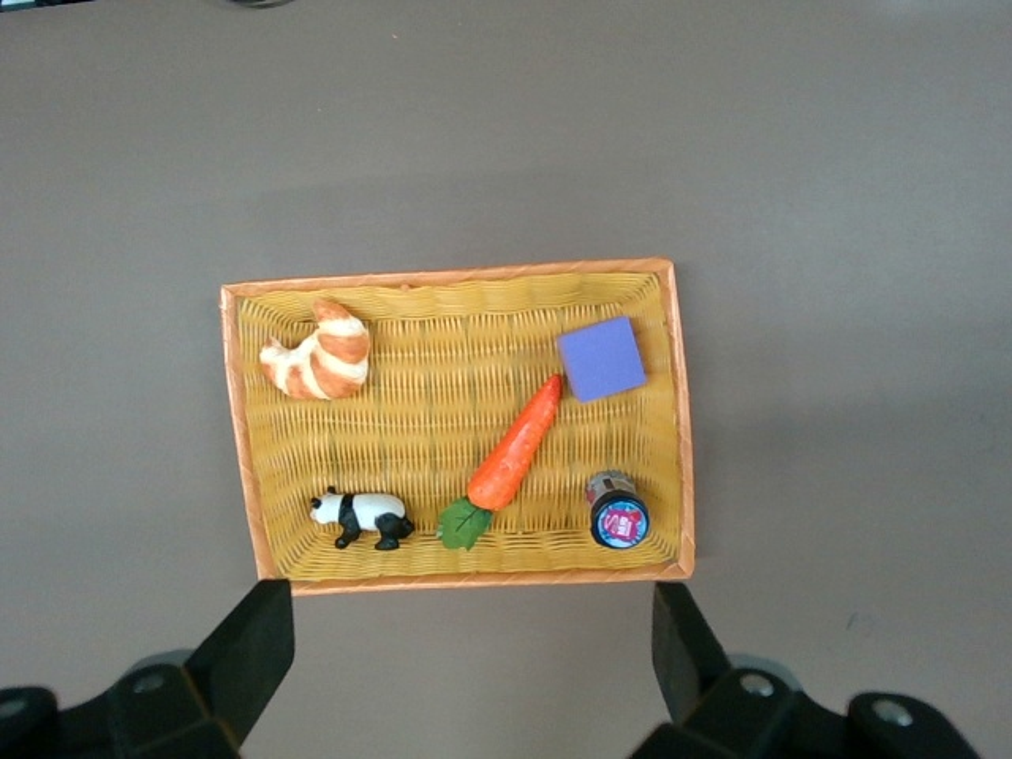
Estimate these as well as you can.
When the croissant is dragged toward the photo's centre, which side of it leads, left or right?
right

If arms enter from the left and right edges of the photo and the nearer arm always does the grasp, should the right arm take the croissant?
no

